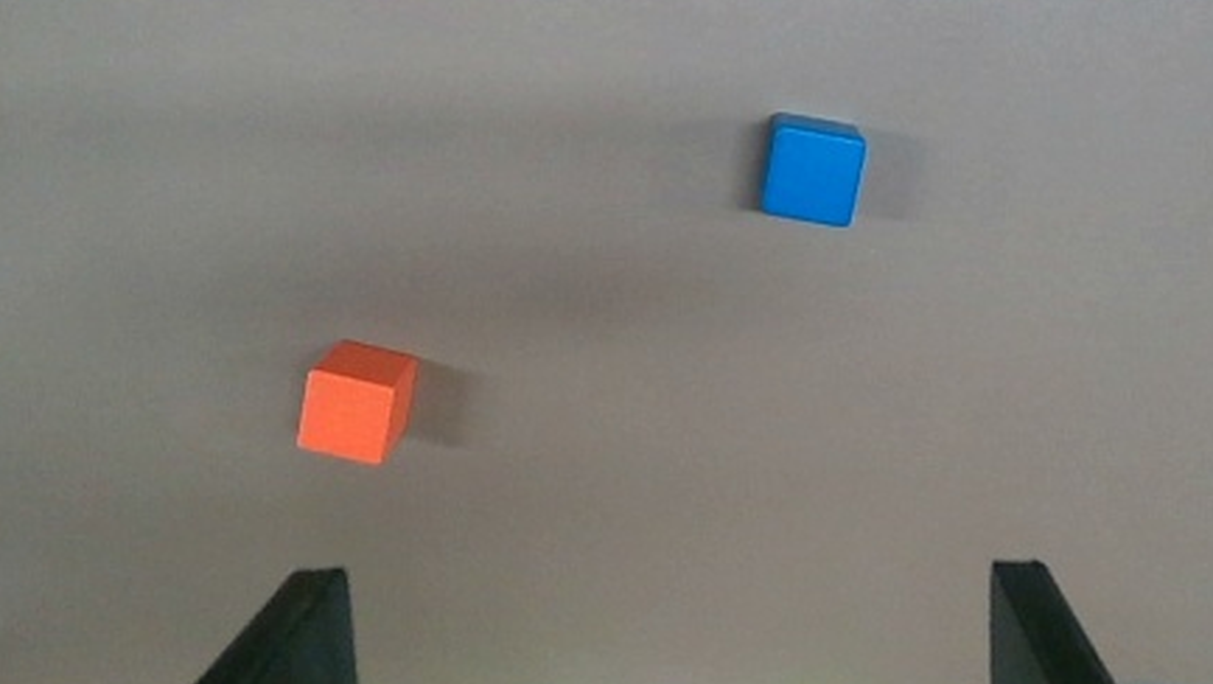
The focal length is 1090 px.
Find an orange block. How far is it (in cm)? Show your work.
Pixel: (359, 391)
Edges: (344, 455), (370, 346)
Size in the image = sqrt((370 - 344)^2 + (455 - 346)^2) = 112 px
Actual size ≈ 6.5 cm
Depth = focal length * actual size / size in the image = 1090 * 6.5 / 112 = 63.3 cm
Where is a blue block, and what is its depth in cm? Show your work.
Pixel: (813, 155)
Edges: (807, 219), (820, 122)
Size in the image = sqrt((820 - 807)^2 + (219 - 122)^2) = 98 px
Actual size ≈ 5.3 cm
Depth = focal length * actual size / size in the image = 1090 * 5.3 / 98 = 58.9 cm
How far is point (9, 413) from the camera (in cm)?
67.3
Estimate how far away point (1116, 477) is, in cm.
67.6
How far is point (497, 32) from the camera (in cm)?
61.9
